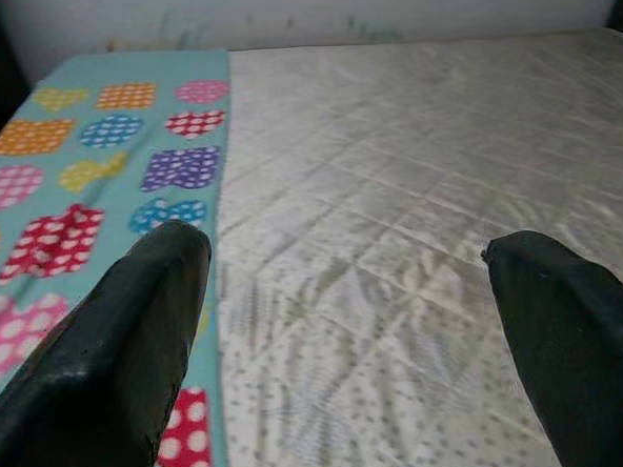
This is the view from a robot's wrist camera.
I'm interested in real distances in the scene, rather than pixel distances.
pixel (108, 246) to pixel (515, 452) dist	22.1 in
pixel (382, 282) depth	22.4 in
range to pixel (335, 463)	15.9 in
